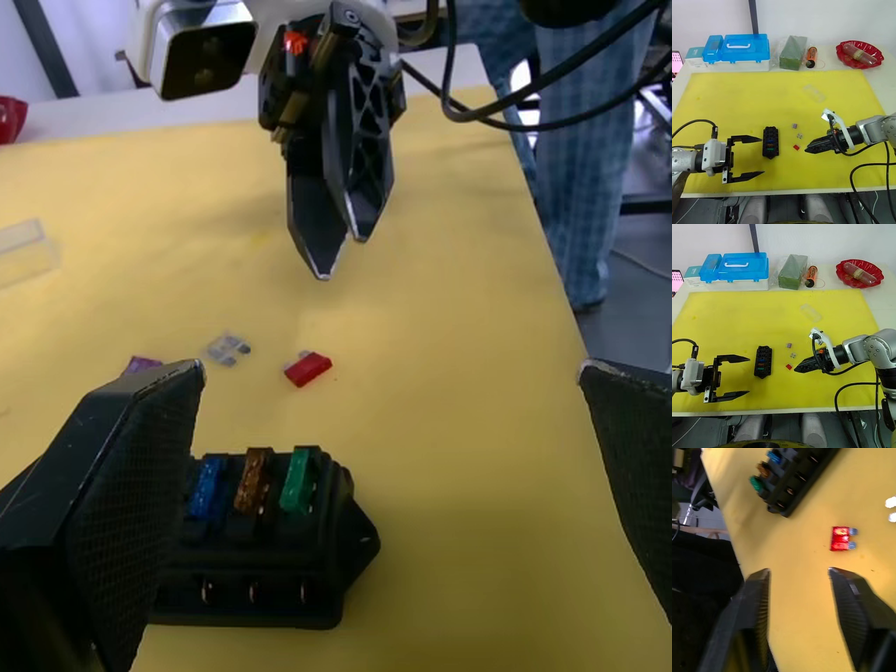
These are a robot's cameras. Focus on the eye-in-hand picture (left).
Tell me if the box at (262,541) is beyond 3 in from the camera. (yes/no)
yes
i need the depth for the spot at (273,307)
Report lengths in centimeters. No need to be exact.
Around 29 cm.
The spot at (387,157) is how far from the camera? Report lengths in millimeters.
Looks like 230 mm.
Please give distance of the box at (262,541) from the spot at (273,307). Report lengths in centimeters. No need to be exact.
Straight line: 16 cm.
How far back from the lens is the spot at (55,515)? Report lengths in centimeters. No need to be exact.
It's roughly 6 cm from the lens.
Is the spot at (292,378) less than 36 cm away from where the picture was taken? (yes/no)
yes
